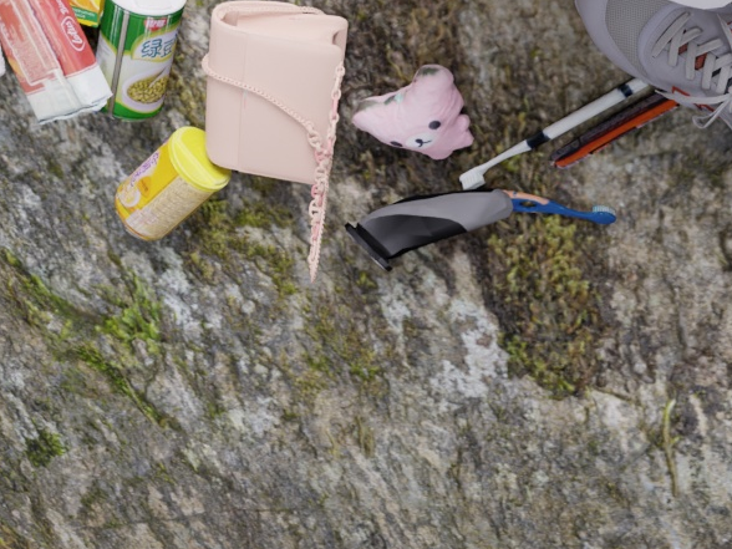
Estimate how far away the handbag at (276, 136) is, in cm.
92.4
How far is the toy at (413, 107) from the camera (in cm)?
97.0
